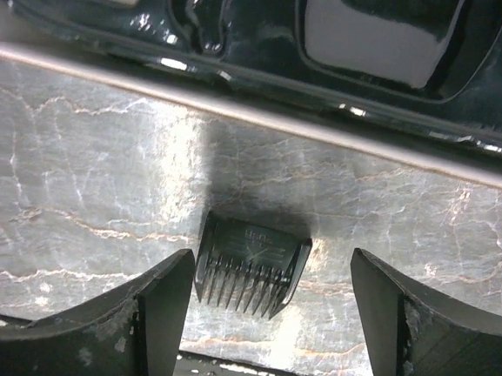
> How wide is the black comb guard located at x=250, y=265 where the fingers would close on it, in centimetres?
4.9
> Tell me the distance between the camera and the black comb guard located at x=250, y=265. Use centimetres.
15.8
